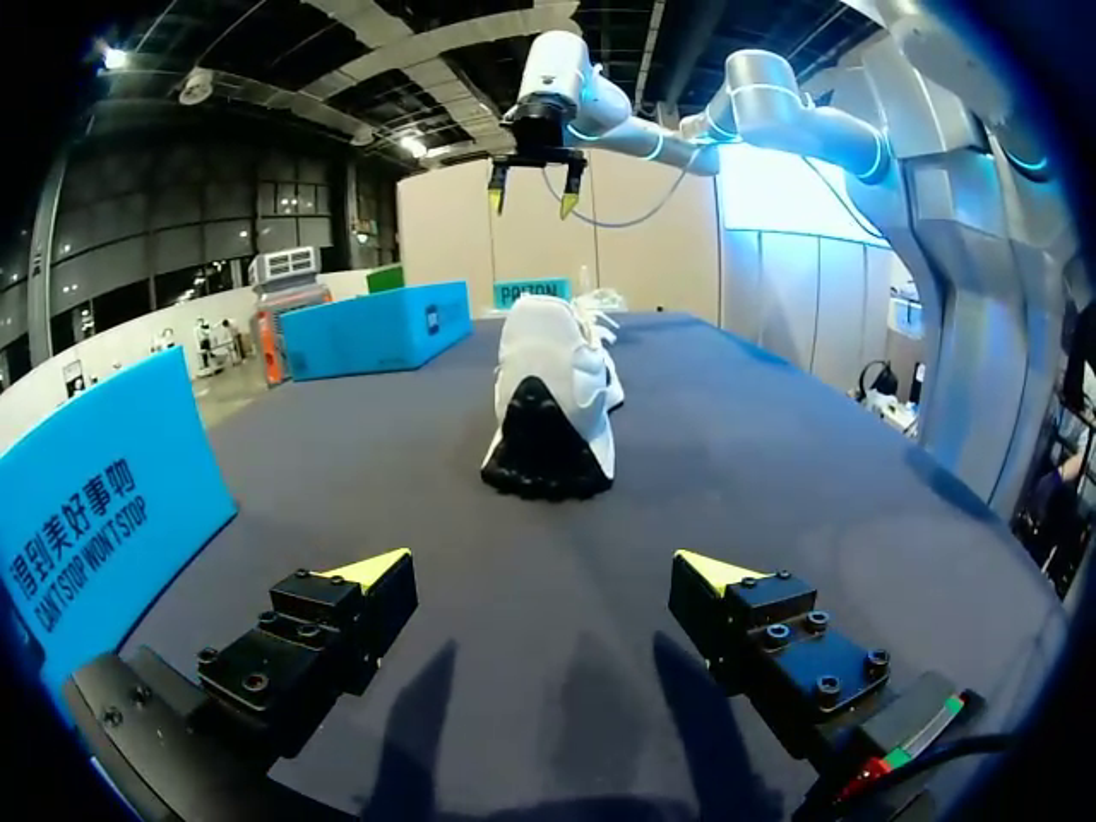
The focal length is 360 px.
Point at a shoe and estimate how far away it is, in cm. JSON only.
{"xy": [550, 452], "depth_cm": 21.8}
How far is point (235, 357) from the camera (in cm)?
398.4
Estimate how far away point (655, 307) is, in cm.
222.2
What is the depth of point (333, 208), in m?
5.017
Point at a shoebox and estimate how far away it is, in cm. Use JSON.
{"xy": [398, 329], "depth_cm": 55.8}
